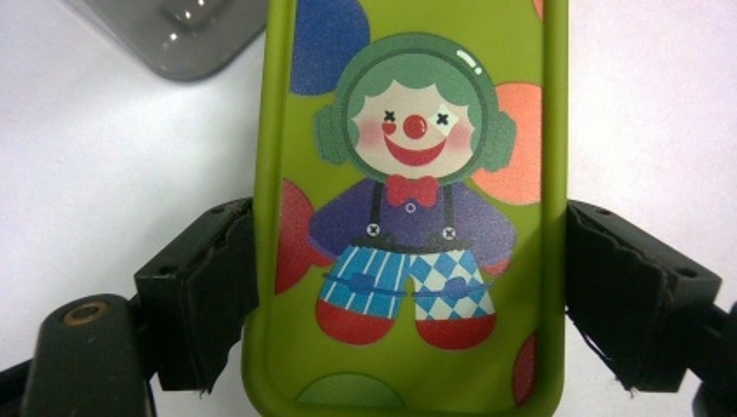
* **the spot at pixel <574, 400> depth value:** 117 millimeters
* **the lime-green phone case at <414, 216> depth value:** 83 millimeters
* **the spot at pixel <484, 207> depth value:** 83 millimeters
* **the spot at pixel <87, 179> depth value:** 130 millimeters
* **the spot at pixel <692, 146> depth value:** 138 millimeters
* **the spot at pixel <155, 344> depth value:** 60 millimeters
